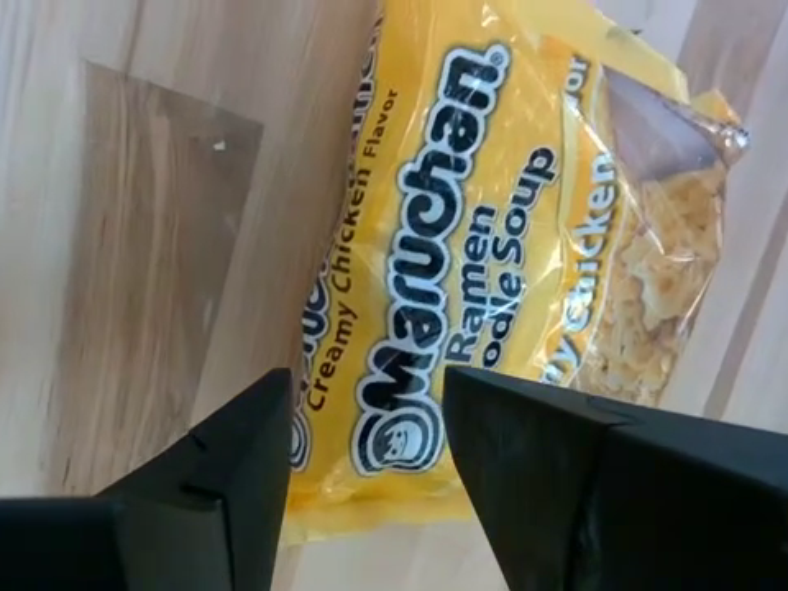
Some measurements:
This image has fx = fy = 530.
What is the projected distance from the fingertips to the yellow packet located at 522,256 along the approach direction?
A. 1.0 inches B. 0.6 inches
A
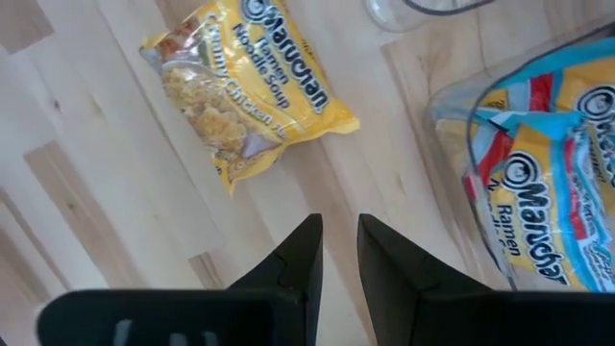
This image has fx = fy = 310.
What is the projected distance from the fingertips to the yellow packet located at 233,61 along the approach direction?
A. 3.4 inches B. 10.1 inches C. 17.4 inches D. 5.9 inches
D
